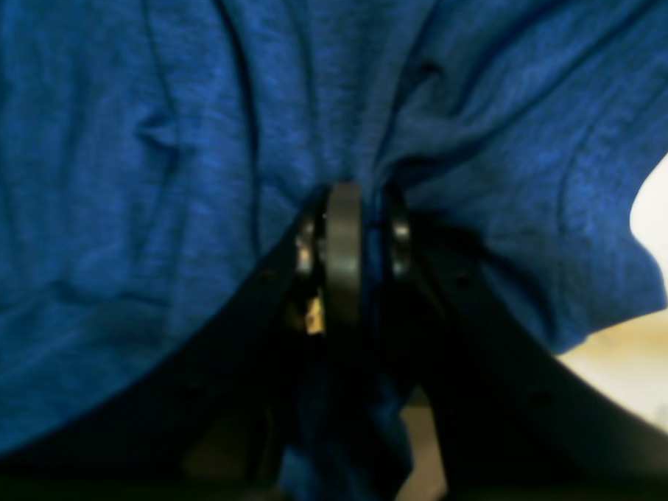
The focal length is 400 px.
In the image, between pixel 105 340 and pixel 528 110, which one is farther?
pixel 105 340

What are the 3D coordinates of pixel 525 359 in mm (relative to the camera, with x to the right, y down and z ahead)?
(30, 17, 60)

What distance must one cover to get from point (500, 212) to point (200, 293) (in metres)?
0.094

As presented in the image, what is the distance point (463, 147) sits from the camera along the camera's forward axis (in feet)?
0.344

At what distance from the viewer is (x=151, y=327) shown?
142mm

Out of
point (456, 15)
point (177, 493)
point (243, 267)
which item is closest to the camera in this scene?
point (177, 493)

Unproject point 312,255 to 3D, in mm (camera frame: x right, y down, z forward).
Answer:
(-5, 1, 92)

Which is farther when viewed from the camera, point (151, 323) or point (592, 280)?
point (151, 323)

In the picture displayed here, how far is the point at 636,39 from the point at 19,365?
0.710ft

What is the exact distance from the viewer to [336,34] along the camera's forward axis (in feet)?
0.342

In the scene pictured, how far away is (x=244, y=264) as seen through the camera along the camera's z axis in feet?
0.417

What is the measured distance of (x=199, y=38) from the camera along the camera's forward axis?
0.373 ft

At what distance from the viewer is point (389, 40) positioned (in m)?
0.101

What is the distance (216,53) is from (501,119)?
0.259 feet

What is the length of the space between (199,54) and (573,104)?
0.101 metres

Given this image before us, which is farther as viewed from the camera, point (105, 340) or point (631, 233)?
point (105, 340)

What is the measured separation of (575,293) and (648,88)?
54 millimetres

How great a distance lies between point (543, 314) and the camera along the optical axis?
10.9 cm

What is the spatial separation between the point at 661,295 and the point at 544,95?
0.067 meters

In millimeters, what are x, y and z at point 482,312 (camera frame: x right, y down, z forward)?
(27, 11, 70)

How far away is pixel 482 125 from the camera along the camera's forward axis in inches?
4.00

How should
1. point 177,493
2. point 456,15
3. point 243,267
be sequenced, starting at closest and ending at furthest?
1. point 177,493
2. point 456,15
3. point 243,267

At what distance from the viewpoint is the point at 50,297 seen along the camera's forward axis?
149mm
